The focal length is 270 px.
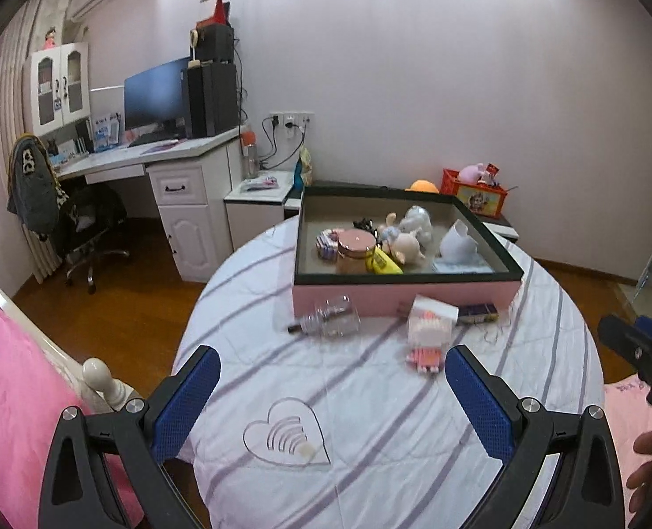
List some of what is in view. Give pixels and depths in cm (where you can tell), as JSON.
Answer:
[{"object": "office chair", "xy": [90, 231]}, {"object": "dark blue tin", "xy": [478, 313], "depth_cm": 28.4}, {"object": "white vase", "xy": [460, 244], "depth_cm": 34.1}, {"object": "clear glass bottle", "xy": [332, 319]}, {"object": "pink jar", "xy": [353, 250], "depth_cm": 30.5}, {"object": "white desk", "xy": [174, 156], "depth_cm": 94.6}]

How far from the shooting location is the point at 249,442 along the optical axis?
17.6 centimetres

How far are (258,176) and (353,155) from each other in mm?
532

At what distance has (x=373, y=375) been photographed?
0.23 metres

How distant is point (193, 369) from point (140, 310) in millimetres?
1457

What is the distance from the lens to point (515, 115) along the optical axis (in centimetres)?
108.0

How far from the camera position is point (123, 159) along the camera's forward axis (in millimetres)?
958

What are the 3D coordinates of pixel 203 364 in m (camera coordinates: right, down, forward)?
(-0.047, 0.038, 0.091)

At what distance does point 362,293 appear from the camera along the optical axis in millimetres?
274

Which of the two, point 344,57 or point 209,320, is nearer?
point 209,320

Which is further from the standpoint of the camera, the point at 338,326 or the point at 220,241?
the point at 220,241

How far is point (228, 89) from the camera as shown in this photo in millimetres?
1087

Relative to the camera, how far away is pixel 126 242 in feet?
5.47

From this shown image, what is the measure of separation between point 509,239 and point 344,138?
1009mm

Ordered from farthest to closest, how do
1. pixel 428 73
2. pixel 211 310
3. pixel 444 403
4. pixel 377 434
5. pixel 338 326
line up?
pixel 428 73
pixel 211 310
pixel 338 326
pixel 444 403
pixel 377 434

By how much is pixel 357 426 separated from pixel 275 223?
116.9 cm

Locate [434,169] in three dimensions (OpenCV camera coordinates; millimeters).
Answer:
(605, -535, 1376)

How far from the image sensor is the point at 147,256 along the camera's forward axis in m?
1.55
